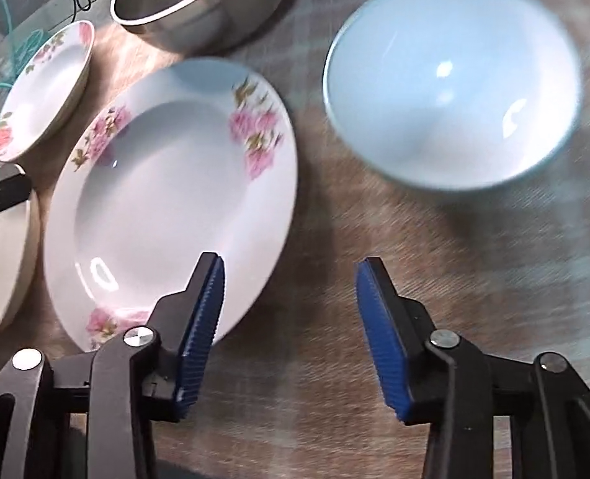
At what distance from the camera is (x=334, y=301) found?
0.644 ft

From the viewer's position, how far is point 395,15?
0.179m

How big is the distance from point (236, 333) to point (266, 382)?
33 millimetres

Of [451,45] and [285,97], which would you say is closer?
[451,45]

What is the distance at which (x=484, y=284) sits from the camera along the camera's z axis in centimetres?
17.1

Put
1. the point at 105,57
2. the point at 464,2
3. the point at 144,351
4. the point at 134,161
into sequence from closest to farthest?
1. the point at 144,351
2. the point at 464,2
3. the point at 134,161
4. the point at 105,57

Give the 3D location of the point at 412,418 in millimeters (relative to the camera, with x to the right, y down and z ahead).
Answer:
(24, 38, 71)

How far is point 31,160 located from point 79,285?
21.2 cm

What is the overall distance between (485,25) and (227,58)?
0.190 metres

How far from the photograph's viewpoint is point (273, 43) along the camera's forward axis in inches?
9.98

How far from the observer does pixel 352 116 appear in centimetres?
16.5

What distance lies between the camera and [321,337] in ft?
0.636

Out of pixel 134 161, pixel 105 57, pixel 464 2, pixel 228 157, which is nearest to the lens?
pixel 464 2

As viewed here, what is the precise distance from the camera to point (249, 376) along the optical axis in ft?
0.659

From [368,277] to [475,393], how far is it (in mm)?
50

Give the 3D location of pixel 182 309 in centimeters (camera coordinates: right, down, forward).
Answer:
(-2.7, 1.8, 9.0)

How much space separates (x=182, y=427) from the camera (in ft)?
0.676

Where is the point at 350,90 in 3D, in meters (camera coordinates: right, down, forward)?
(0.027, -0.070, 0.171)

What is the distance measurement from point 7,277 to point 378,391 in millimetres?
356

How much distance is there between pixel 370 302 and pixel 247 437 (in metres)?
0.137

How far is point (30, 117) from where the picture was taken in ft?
1.170

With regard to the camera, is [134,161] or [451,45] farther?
[134,161]

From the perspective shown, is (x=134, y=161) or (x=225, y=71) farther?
(x=134, y=161)
